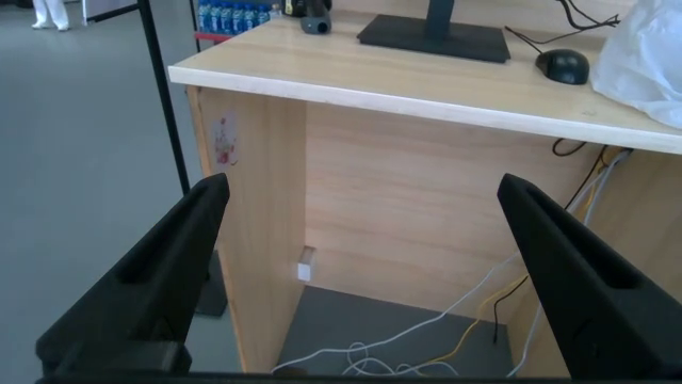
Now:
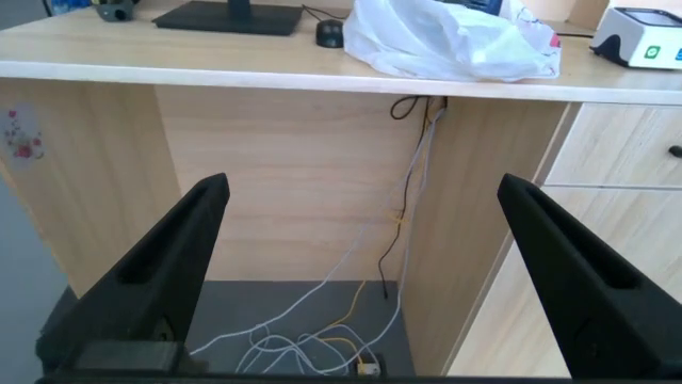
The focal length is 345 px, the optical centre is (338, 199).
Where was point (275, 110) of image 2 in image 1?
[424, 130]
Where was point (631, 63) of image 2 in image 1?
out of view
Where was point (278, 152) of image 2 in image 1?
[415, 173]
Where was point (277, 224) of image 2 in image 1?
[393, 245]
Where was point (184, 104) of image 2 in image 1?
[333, 114]
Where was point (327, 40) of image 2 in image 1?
[563, 73]
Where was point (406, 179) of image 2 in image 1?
hidden
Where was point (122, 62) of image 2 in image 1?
[362, 85]
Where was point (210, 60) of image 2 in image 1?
[449, 89]
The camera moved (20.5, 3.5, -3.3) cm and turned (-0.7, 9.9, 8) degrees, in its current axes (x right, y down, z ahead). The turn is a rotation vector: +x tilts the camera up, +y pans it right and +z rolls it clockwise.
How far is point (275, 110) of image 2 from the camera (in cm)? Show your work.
Same point in image 1: (424, 130)
Lens distortion: small
With the camera's turn undone = (424, 130) rotated by (0.7, -9.9, -8) degrees = (353, 120)
Shift in x = 353 - 275 = 78 px
Pixels from centre = 353 - 338 = 15 px
Depth = (focal length * move right - pixels from centre * move ahead) / shift = (345 * 20.5 - 15 * (-3.3)) / 78 = (7072.5 - (-49.5)) / 78 = 7122 / 78 = 91.3 cm
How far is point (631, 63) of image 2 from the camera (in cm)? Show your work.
Same point in image 1: out of view, so can't triangulate
Estimated depth: about 50.2 cm
